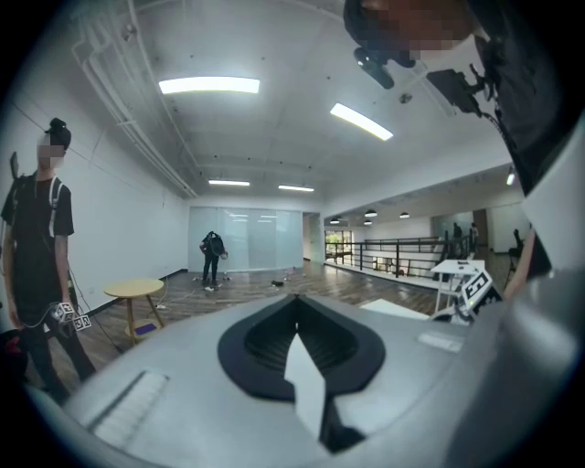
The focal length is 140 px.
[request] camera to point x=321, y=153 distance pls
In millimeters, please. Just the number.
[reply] 3614
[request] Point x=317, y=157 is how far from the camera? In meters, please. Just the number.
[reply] 3.838
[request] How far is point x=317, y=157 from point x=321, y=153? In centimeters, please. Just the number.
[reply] 23.7
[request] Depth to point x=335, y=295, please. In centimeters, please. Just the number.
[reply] 244.8
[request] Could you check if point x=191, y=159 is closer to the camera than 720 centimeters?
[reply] yes
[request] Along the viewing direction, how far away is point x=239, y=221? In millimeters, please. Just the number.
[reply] 4549
